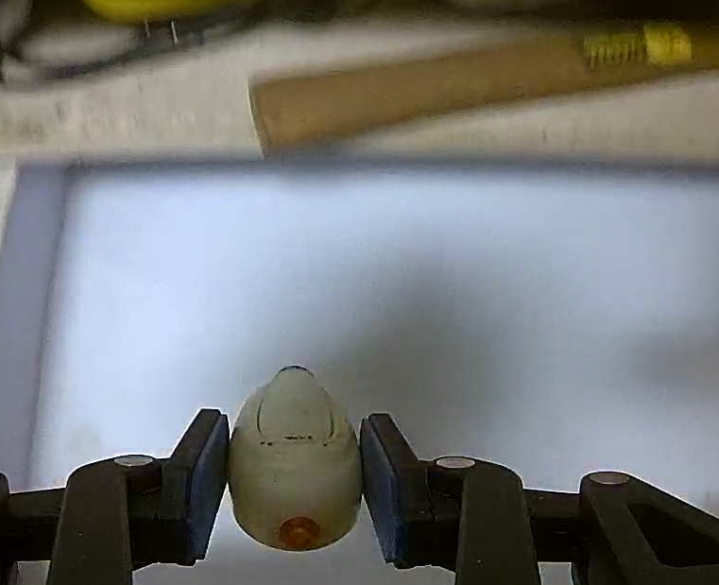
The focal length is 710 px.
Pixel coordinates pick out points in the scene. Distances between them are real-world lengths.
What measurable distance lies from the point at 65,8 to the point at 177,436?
188 millimetres

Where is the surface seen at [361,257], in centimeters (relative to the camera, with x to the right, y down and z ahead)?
(0.1, -1.6, 33.1)

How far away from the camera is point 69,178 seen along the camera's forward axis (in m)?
0.33

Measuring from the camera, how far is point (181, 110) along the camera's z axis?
0.26 m

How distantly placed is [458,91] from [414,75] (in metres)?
0.02

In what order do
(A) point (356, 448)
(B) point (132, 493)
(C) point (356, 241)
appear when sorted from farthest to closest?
(C) point (356, 241) → (A) point (356, 448) → (B) point (132, 493)

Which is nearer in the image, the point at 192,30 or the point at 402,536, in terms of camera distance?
the point at 402,536

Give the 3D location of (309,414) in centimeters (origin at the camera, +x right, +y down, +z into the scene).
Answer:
(-1.0, 2.5, 14.2)

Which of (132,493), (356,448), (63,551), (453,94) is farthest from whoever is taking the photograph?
(453,94)

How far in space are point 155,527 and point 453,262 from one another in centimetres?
25.4

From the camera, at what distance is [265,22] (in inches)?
10.93

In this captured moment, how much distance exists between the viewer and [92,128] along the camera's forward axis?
0.25 meters

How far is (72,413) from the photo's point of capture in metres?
0.28

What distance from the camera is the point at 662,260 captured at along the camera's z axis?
1.142 ft

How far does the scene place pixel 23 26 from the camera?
25.5 centimetres

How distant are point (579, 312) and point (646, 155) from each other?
0.275 ft

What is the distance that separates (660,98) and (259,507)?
250 mm

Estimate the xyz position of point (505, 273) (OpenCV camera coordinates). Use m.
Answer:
(0.070, -0.009, 0.334)

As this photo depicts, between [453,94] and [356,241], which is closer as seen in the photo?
[453,94]

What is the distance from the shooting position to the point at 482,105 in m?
0.26

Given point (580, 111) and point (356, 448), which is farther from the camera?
point (580, 111)

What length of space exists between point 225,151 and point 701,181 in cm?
27.9

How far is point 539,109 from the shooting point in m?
0.27
